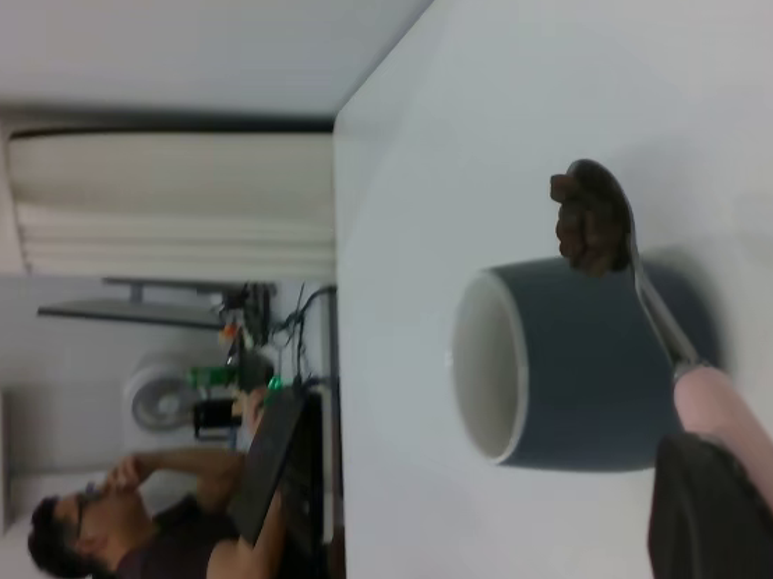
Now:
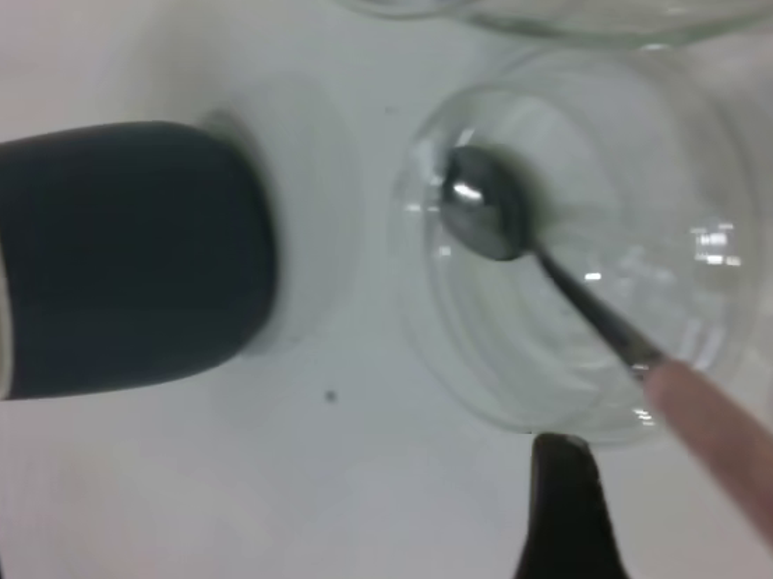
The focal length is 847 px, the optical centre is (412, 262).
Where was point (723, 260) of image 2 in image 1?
out of view
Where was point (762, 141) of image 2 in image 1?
out of view
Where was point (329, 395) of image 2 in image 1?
hidden
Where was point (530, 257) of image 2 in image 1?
out of view
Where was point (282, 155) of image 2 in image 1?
[745, 300]
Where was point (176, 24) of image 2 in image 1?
[644, 162]
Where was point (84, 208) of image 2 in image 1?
[581, 329]
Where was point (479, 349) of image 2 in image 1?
out of view
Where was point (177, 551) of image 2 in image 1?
out of view
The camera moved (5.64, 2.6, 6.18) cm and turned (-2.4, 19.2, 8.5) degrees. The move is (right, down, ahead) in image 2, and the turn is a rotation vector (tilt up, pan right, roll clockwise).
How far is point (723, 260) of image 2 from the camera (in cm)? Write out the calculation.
Match in image 1: out of view, so can't triangulate
Depth by eye ≈ 16.3 cm
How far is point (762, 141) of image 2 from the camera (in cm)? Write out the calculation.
Match in image 1: out of view, so can't triangulate
Depth by eye ≈ 15.3 cm
